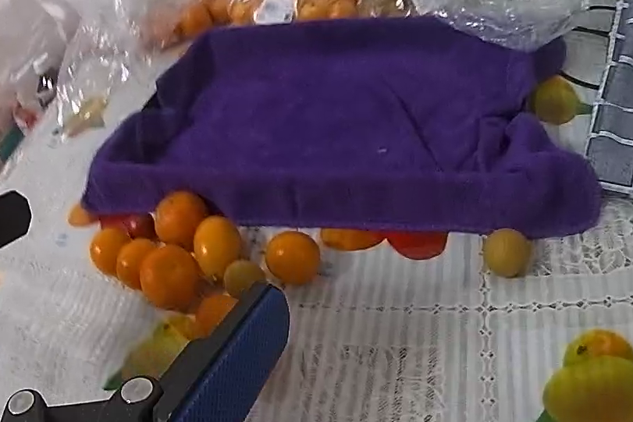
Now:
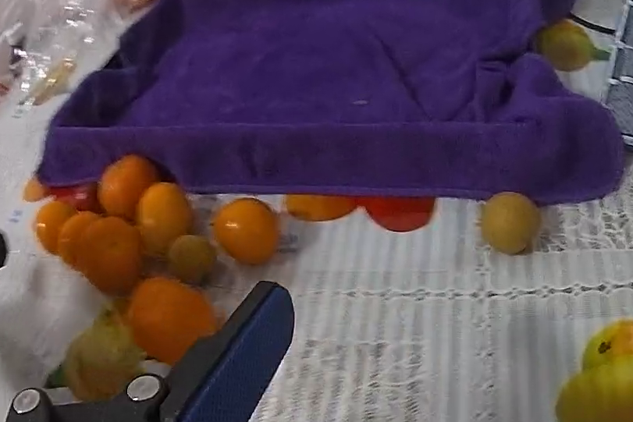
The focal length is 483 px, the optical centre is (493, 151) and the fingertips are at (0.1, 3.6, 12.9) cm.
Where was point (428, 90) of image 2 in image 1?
[438, 142]
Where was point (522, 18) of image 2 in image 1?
[517, 80]
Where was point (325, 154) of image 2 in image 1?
[353, 196]
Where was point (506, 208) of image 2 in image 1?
[503, 241]
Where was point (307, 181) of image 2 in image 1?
[338, 217]
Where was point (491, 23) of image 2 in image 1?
[491, 80]
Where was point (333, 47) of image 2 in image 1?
[354, 99]
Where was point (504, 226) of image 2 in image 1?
[502, 255]
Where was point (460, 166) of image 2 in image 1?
[465, 208]
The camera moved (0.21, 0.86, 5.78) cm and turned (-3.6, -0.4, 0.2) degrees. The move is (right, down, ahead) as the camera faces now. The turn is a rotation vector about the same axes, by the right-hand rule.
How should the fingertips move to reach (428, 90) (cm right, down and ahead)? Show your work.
Same point in image 1: (438, 142)
Lens distortion: small
Corrected for the turn = (438, 142) rotated by (3.6, 0.4, -0.2) degrees = (441, 112)
Parallax in y = 112 - 90 = 22 px
Pixels from centre = 112 - 151 = -39 px
Depth = (focal length × move down - pixels from centre × move ahead) / parallax = (483 × 0.86 - (-39) × 5.78) / 22 = (415.38 - (-225.42)) / 22 = 640.8 / 22 = 29.1 cm
Right of the camera ≈ -4.0 cm
Down from the camera ≈ -3.8 cm
From the fingertips = (right, down, depth) - fingertips = (-4.0, -3.8, 29.1) - (0.1, 3.6, 12.9) = (-4.1, -7.4, 16.2) cm
Between the fingers? no
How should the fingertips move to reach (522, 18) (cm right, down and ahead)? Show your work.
Same point in image 1: (517, 80)
Lens distortion: too large to triangulate
Depth by eye ≈ 29.8 cm
Right of the camera ≈ 1.9 cm
Down from the camera ≈ -8.5 cm
From the fingertips = (right, down, depth) - fingertips = (1.9, -8.5, 29.8) - (0.1, 3.6, 12.9) = (1.8, -12.1, 16.9) cm
Between the fingers? no
